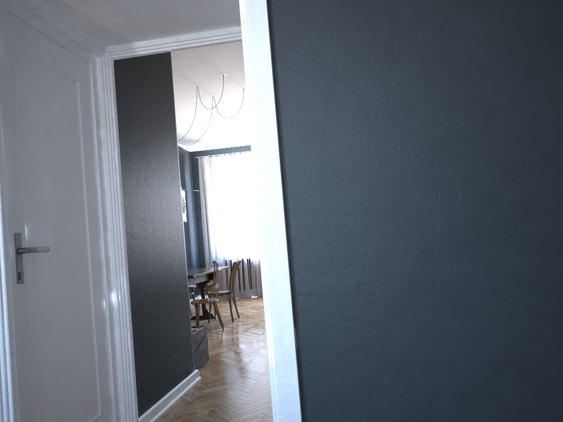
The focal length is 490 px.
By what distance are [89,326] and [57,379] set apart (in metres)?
0.34

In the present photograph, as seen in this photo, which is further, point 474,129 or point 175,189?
point 175,189

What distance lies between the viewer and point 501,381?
153cm

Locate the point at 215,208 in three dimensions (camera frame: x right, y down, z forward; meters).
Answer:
(-1.29, -0.20, 9.49)

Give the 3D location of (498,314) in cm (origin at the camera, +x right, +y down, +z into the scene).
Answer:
(68, 30, 154)

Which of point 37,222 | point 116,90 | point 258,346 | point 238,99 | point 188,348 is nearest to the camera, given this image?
point 37,222

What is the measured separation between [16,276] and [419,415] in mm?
1636

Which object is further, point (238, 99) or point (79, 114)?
point (238, 99)

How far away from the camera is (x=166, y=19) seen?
8.21ft

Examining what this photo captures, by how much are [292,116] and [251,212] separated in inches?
302

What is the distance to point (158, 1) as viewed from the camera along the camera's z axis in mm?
2310

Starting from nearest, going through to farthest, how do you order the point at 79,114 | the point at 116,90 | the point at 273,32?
the point at 273,32
the point at 79,114
the point at 116,90

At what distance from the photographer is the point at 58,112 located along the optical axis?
7.89 ft

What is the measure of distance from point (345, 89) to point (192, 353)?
283 cm

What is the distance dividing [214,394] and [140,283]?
1.02 meters

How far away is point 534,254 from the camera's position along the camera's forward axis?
153 centimetres

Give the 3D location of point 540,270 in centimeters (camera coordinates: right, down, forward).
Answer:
(81, 16, 152)

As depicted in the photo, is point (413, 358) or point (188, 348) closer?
point (413, 358)

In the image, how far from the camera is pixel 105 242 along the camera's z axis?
106 inches

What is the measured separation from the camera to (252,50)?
65.2 inches

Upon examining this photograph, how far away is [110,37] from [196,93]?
3.63m

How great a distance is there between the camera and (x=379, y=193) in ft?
5.27

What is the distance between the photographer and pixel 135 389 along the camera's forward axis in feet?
8.98
